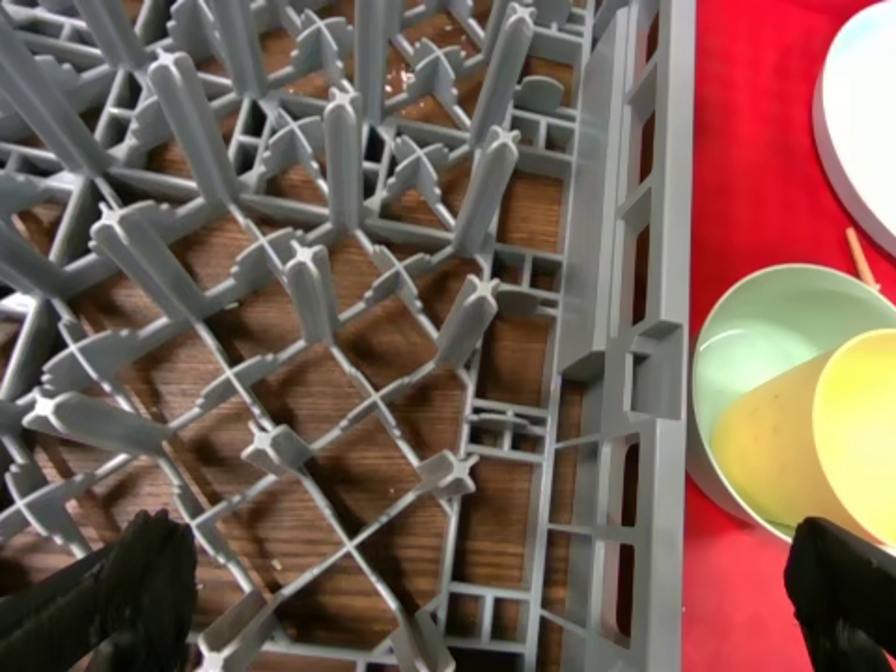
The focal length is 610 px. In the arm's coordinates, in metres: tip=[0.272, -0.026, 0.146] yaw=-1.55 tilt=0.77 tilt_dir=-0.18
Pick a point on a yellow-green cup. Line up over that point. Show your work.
Yellow-green cup: at (867, 445)
Where the gripper would land: (413, 531)
Gap right in the picture ≈ 0.165 m
Gap up in the picture ≈ 0.034 m
Picture right, in the arm's axes = (cos(yaw), sin(yaw)) = (cos(-1.55), sin(-1.55)) = (0.021, -1.000)
Picture up, in the arm's axes = (-sin(yaw), cos(yaw)) = (1.000, 0.021)
Move = gap right · picture right + gap up · picture up = 0.165 · (0.021, -1.000) + 0.034 · (1.000, 0.021) = (0.037, -0.164) m
Goal = tip + move = (0.272, -0.026) + (0.037, -0.164) = (0.309, -0.190) m
Length of the move = √(0.037² + (-0.164)²) = 0.168 m
Lined up before moving (within 0.02 m)? 0.168 ≥ 0.02, so no
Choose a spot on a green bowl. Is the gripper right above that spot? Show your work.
Green bowl: at (799, 307)
Where the gripper would land: (413, 531)
Gap right in the picture ≈ 0.172 m
Gap up in the picture ≈ 0.101 m
Picture right, in the arm's axes = (cos(yaw), sin(yaw)) = (cos(-1.55), sin(-1.55)) = (0.021, -1.000)
Picture up, in the arm's axes = (-sin(yaw), cos(yaw)) = (1.000, 0.021)
Move = gap right · picture right + gap up · picture up = 0.172 · (0.021, -1.000) + 0.101 · (1.000, 0.021) = (0.105, -0.170) m
Goal = tip + move = (0.272, -0.026) + (0.105, -0.170) = (0.377, -0.196) m
Length of the move = √(0.105² + (-0.170)²) = 0.200 m
Lined up (within 0.02 m)? 0.200 ≥ 0.02, so no
